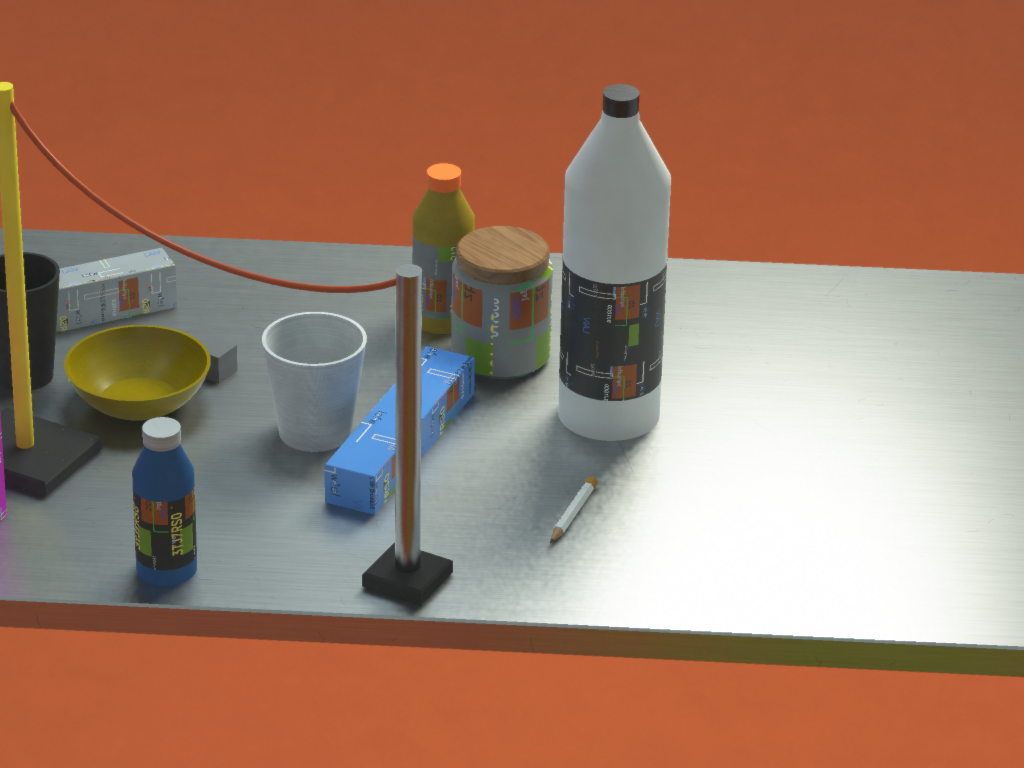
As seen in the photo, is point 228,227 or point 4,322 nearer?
point 4,322

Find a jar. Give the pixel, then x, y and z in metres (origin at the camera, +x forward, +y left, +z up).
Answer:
[502, 301], at (3.169, 0.008, 0.071)

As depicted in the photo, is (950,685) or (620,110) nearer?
(620,110)

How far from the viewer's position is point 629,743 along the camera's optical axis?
418.5cm

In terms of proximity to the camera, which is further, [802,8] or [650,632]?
[802,8]

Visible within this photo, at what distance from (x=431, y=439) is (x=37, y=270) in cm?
37.8

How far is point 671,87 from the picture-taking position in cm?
558.0

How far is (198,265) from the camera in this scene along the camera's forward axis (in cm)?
337.7

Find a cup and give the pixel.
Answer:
(314,377)

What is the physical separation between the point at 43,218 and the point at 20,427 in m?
2.160

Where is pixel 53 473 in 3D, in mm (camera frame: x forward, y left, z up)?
(3049, 381, -74)

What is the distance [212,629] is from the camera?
9.598 feet

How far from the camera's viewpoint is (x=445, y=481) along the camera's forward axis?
121.14 inches

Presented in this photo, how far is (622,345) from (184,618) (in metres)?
0.447

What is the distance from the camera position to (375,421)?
121.38 inches

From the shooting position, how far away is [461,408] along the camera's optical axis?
317.2cm

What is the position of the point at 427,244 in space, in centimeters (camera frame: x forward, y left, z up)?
(323.6, 7.5, 12.3)

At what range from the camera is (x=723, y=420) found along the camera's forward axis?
3167 millimetres

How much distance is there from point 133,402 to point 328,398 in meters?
0.168
